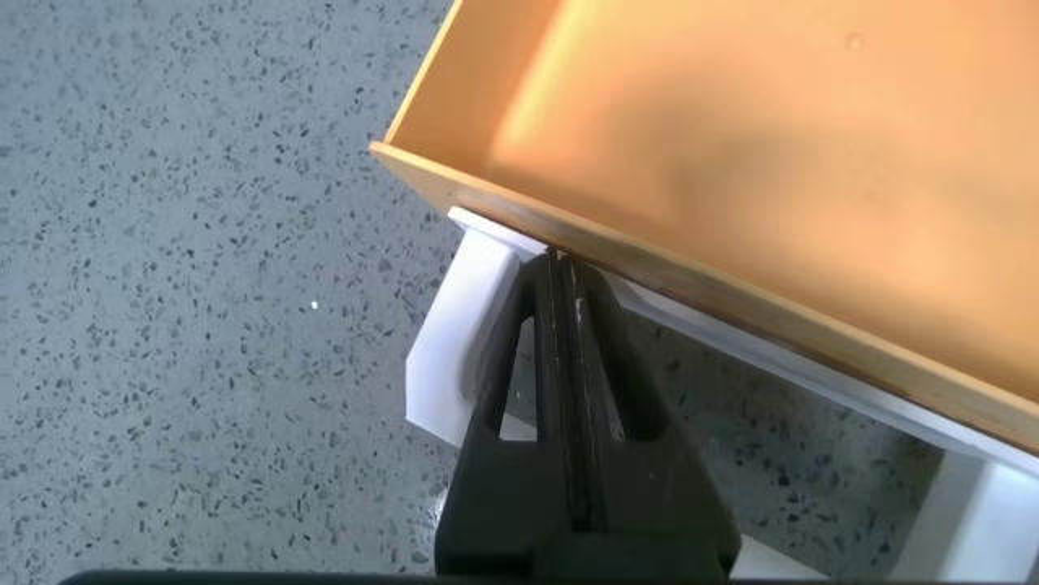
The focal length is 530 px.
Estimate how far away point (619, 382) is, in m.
0.095
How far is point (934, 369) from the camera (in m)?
0.095
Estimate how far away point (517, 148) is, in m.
0.173
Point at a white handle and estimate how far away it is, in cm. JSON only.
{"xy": [484, 265], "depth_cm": 14.1}
